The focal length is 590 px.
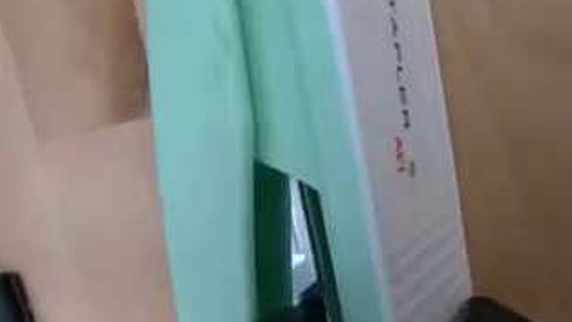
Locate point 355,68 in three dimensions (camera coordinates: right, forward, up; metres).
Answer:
(0.009, 0.079, 0.012)

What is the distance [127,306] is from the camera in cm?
14.1

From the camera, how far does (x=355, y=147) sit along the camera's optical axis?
0.08 metres

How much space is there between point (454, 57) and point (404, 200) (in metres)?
0.03

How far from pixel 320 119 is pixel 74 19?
75mm

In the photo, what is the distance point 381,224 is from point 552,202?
3.4 centimetres

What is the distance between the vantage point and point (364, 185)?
0.08m

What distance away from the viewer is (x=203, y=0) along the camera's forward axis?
106 mm

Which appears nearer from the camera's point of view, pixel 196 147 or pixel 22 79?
pixel 196 147

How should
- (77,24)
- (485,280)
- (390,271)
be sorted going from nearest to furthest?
1. (390,271)
2. (485,280)
3. (77,24)

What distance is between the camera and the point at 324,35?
7.8 cm

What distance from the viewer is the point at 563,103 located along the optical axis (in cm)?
9.0

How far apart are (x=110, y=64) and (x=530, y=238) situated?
9.1 centimetres

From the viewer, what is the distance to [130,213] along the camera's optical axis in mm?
134

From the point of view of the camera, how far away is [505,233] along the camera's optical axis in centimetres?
9.8

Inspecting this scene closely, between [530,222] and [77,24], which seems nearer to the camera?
[530,222]

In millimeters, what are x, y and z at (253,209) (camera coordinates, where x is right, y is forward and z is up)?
(-6, 108, -9)

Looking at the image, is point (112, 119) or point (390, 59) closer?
point (390, 59)

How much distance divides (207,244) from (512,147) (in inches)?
2.26

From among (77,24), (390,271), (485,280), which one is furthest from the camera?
(77,24)

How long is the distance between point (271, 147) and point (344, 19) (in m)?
0.03

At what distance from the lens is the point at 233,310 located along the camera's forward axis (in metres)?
0.11

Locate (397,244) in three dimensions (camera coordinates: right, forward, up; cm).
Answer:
(1.6, 8.2, -1.2)
